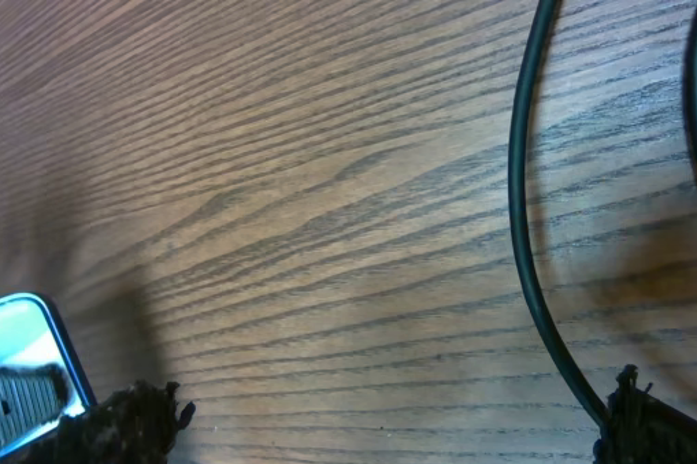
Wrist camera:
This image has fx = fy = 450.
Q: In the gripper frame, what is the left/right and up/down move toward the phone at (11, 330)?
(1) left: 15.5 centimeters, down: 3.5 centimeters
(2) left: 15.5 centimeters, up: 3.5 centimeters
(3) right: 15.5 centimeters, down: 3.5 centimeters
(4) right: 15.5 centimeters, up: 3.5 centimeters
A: (1)
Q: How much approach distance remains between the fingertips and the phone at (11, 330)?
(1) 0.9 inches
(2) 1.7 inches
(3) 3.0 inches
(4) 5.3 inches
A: (3)
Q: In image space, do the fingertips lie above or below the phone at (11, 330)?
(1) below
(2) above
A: (1)
